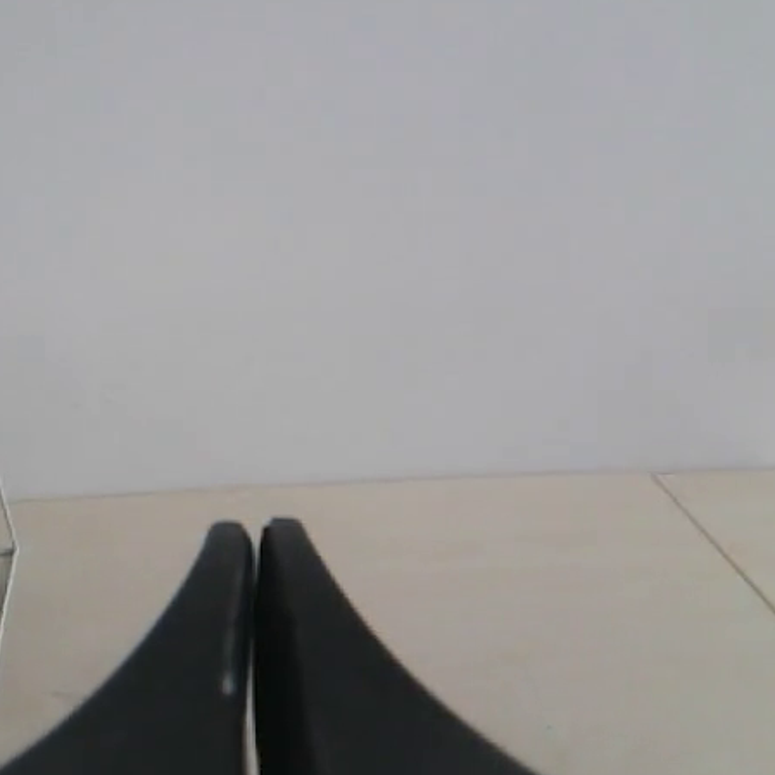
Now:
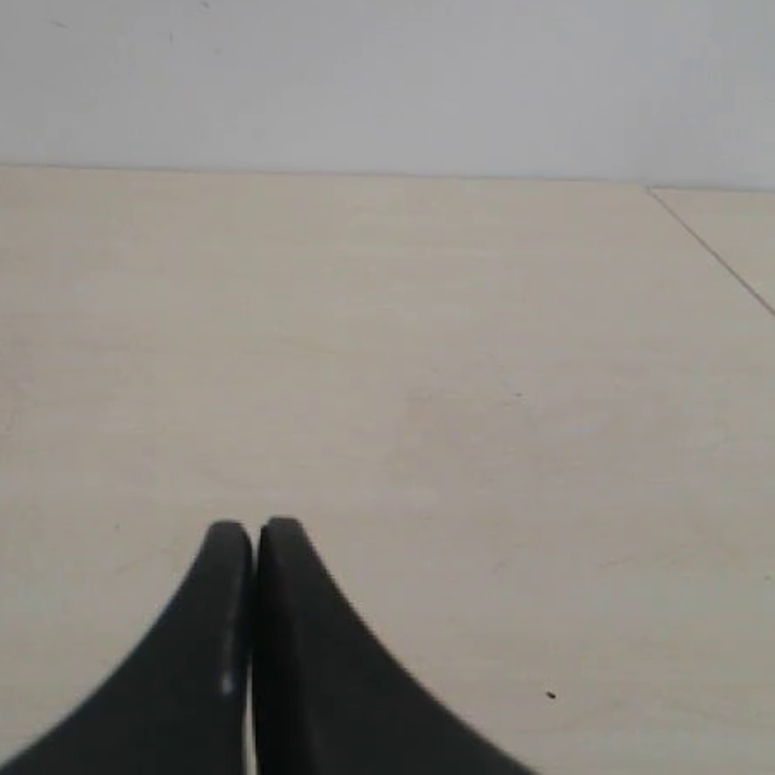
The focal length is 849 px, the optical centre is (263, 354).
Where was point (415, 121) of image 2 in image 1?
[434, 434]
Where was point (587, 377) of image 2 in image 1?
[610, 700]
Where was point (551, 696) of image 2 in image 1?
out of view
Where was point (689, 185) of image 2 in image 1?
[692, 468]
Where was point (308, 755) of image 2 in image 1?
on the gripper
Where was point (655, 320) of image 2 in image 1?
[669, 629]
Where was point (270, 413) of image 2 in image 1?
hidden
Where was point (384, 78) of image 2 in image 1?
[402, 403]
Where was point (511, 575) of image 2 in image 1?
out of view
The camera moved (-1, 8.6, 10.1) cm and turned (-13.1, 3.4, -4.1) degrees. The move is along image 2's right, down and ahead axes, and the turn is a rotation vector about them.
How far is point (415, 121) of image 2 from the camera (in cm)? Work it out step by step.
Match in image 1: (434, 434)
Lens distortion: small
Without the rotation = (434, 434) rotated by (13.1, -3.4, 4.1) degrees = (383, 249)
Disparity in y = 249 - 121 = 128 px
Pixels from centre = 249 - 354 = -105 px
Depth = (focal length * move down - pixels from centre * move ahead) / disparity = (849 * 8.6 - (-105) * 10.1) / 128 = (7301.4 - (-1060.5)) / 128 = 8361.9 / 128 = 65.3 cm
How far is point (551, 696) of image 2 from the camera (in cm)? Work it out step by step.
Match in image 1: out of view, so can't triangulate
Depth by eye: about 30.4 cm
